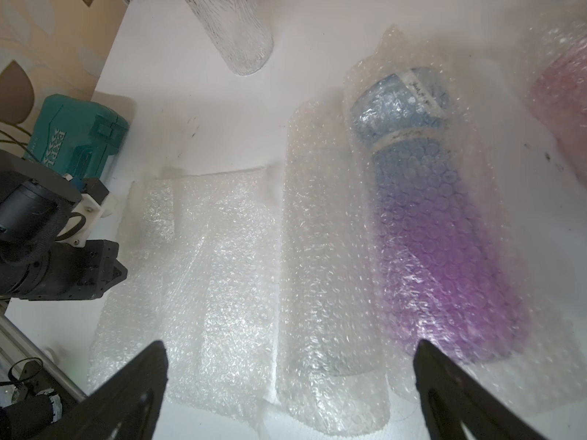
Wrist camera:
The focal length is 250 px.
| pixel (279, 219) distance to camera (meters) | 0.328 |
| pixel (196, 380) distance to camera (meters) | 0.322 |
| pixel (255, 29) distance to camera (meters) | 0.358 |
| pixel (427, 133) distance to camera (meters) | 0.218 |
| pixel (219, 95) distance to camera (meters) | 0.401 |
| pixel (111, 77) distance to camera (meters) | 0.499 |
